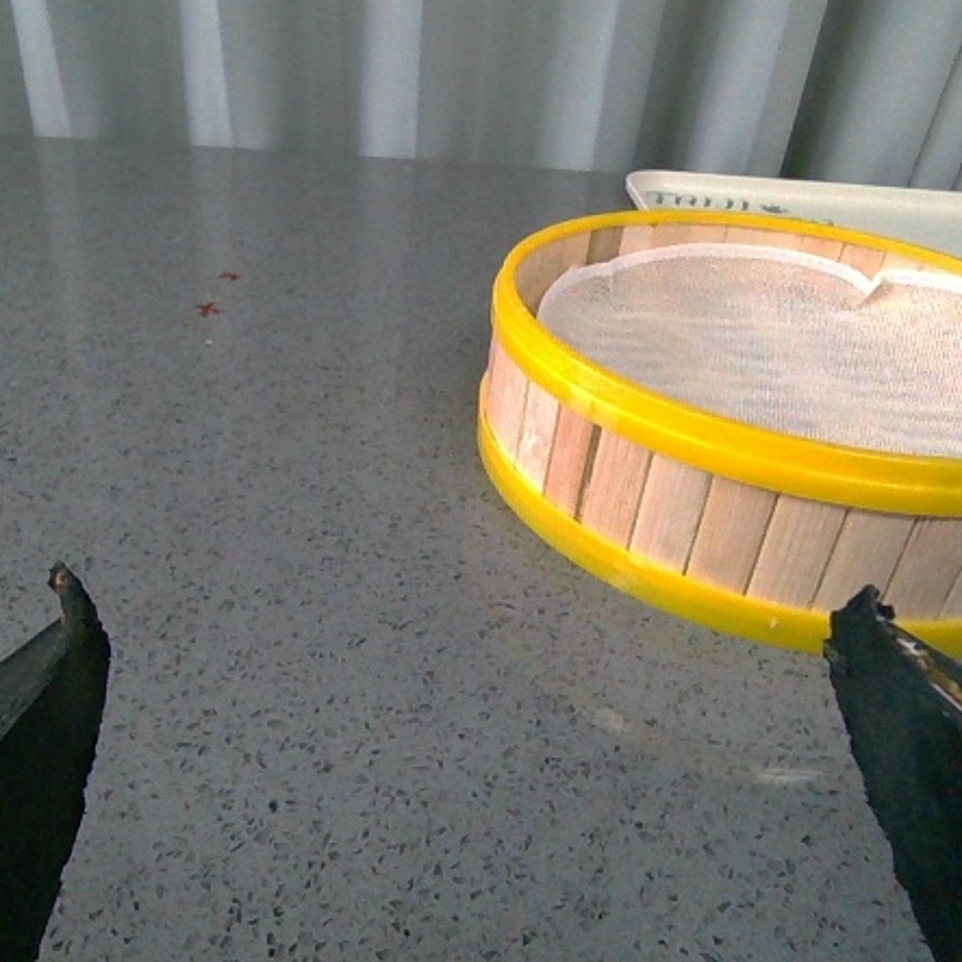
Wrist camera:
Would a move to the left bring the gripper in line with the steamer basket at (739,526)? no
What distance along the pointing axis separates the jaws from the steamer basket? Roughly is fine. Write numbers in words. twelve centimetres
